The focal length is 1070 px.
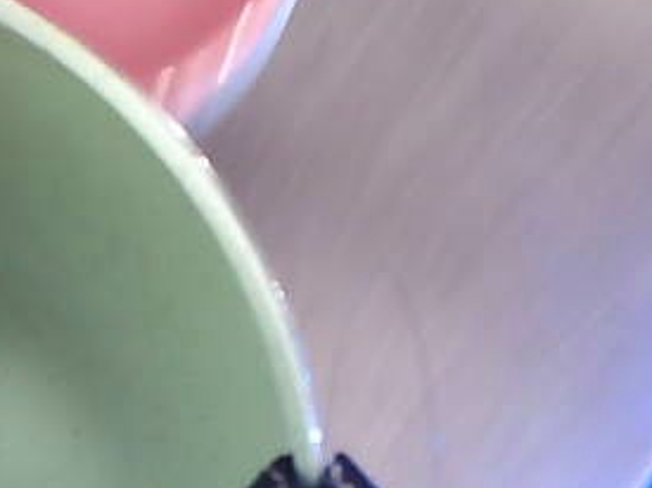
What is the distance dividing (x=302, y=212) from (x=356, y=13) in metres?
0.065

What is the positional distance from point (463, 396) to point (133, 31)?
0.467 feet

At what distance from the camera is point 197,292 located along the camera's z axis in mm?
158

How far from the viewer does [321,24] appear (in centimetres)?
33.7

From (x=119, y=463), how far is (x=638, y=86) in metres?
0.224

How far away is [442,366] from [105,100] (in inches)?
7.52

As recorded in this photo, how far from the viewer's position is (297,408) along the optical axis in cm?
13.4

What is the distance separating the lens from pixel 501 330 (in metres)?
0.325

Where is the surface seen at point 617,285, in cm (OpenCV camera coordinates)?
(8.8, 1.3, 32.7)

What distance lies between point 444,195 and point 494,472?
85 mm

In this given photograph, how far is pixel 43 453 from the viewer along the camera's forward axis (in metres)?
0.176

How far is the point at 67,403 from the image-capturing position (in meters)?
0.175

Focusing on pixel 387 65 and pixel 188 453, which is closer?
pixel 188 453

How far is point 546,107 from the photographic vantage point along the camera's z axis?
0.333 metres

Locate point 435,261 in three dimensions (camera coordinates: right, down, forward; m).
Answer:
(0.033, 0.005, 0.327)

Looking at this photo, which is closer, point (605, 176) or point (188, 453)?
point (188, 453)

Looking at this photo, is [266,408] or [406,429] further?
[406,429]

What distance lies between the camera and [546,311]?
0.326 meters

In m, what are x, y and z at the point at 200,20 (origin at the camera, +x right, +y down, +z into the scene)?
(-0.033, -0.058, 0.282)

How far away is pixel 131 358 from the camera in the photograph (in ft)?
0.550
